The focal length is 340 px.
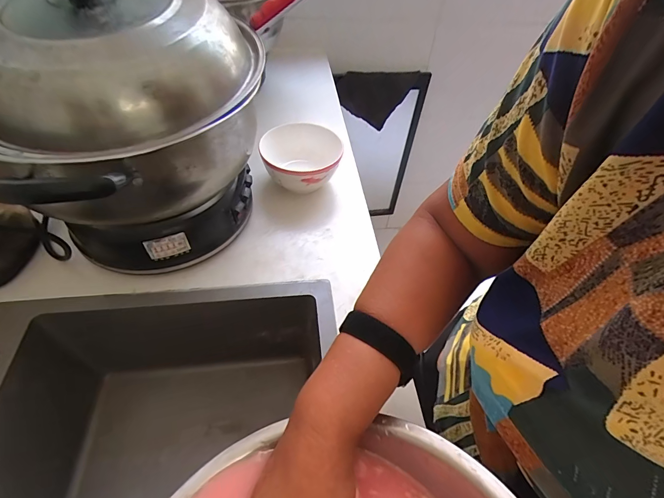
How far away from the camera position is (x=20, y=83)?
0.281 m

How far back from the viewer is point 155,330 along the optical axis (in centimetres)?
47.2

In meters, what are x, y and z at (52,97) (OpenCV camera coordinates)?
(-0.233, -0.126, 0.285)

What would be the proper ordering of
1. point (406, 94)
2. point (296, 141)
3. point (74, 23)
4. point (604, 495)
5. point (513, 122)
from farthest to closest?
1. point (406, 94)
2. point (296, 141)
3. point (74, 23)
4. point (513, 122)
5. point (604, 495)

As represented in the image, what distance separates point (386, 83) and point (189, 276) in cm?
74.4

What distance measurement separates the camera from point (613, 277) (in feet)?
0.578

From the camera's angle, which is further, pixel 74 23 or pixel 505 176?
pixel 74 23

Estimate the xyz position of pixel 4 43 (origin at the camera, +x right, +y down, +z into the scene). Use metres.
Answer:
(-0.284, -0.178, 0.296)

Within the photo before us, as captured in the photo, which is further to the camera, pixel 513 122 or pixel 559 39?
pixel 513 122

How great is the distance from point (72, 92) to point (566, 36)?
0.361 meters

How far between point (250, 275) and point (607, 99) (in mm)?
410

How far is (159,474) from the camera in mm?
491

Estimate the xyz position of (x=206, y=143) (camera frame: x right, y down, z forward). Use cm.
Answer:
(-12.5, -10.5, 34.0)

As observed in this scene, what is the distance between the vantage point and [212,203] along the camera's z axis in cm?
43.5

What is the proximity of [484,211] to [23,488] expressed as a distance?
602mm

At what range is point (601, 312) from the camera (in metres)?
0.176

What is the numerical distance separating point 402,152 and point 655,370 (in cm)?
106.6

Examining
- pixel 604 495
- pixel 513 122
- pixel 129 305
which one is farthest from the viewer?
pixel 129 305

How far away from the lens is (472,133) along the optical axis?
1.232m

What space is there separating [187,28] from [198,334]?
0.378 meters

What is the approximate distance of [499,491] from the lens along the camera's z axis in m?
0.216

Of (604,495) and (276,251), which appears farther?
(276,251)

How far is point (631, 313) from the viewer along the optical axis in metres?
0.156
